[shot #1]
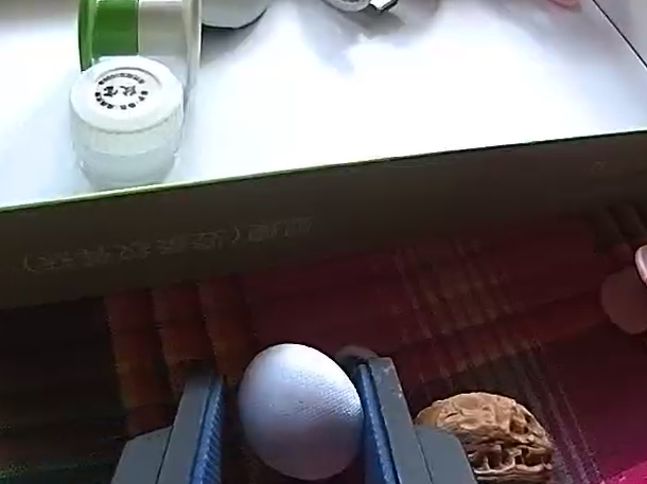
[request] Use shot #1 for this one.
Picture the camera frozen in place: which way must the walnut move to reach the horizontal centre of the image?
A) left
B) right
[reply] A
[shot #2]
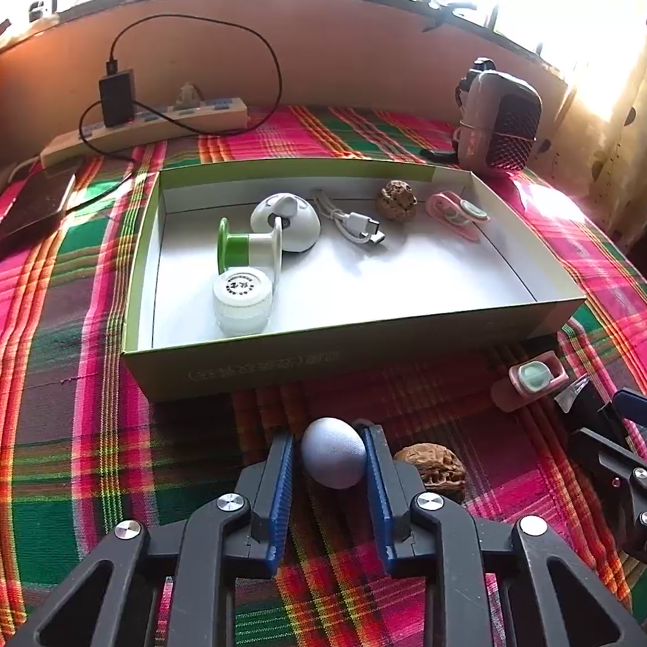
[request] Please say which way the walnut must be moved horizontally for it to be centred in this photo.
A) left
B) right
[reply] A
